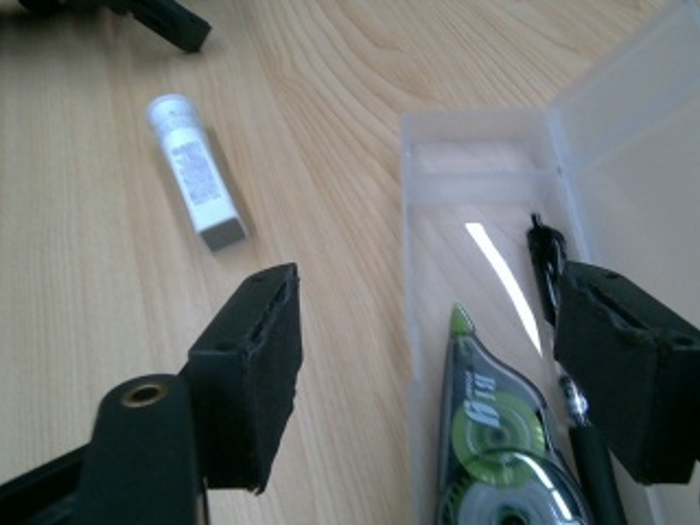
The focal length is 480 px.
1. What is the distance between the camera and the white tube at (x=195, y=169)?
22.7 centimetres
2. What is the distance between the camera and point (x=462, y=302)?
19.9 centimetres
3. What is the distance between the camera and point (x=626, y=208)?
18.9 centimetres
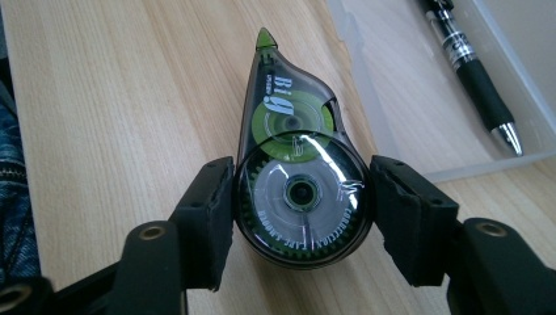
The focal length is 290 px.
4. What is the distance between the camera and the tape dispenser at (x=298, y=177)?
8.6 centimetres
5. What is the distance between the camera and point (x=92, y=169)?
14.0 centimetres
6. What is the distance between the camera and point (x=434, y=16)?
16.6 centimetres
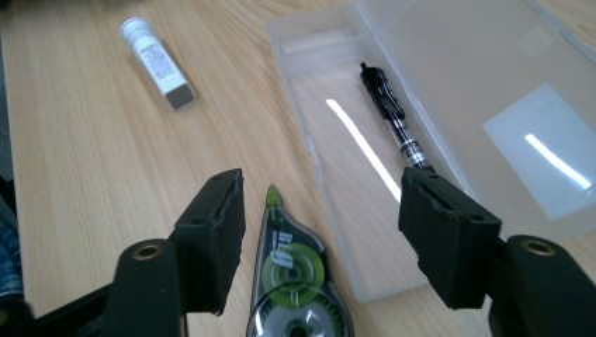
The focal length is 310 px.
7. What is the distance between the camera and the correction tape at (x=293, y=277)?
14.9 centimetres
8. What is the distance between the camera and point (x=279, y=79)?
23.4 centimetres
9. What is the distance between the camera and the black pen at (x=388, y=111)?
19.8 centimetres
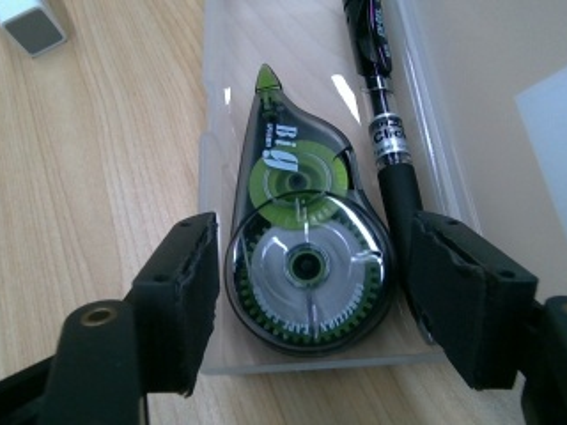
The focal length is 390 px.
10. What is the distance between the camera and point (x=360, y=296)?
8.9 centimetres
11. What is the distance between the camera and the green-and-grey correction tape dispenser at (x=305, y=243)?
9.3 centimetres
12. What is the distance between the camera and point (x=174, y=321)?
6.8 centimetres
